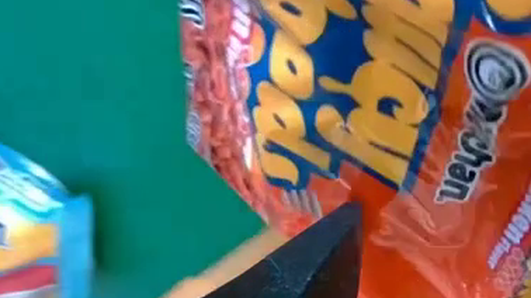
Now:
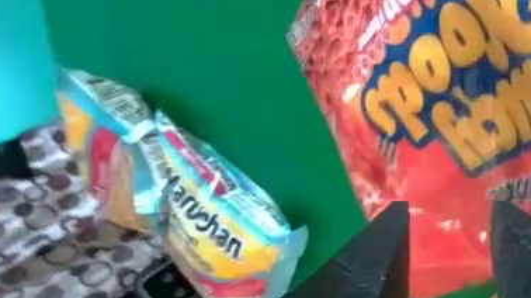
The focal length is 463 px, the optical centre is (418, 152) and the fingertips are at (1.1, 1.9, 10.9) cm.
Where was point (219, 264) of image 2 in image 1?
out of view
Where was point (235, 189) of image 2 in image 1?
[0, 168]
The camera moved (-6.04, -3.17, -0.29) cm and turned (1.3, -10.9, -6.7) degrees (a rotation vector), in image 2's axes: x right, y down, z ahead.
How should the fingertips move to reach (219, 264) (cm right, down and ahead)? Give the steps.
In image 1: out of view, so can't triangulate
Estimated depth ≈ 27.1 cm
Right of the camera ≈ -11.8 cm
Down from the camera ≈ 6.7 cm
Offset = (right, down, depth) - fingertips = (-11.8, 6.7, 27.1) - (1.1, 1.9, 10.9) = (-12.9, 4.8, 16.2) cm
Would closing now pinch that exact spot? no
